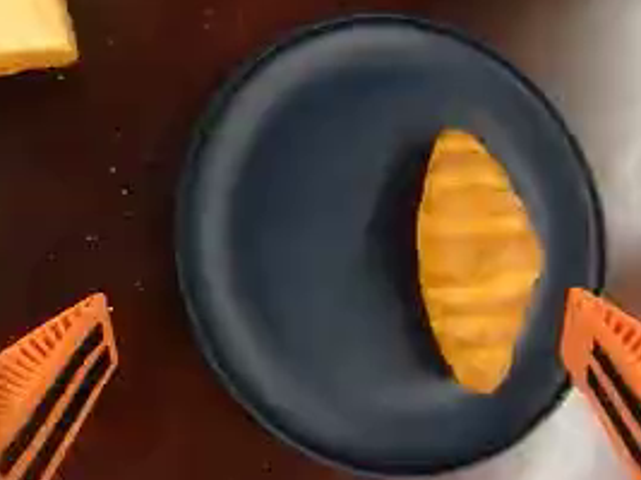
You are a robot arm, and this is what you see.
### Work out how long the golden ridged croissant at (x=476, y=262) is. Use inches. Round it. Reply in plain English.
Best guess, 5 inches.

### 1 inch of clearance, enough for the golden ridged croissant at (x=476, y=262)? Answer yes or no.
No.

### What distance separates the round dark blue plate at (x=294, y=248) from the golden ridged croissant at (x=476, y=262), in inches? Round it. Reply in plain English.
Just about 4 inches.

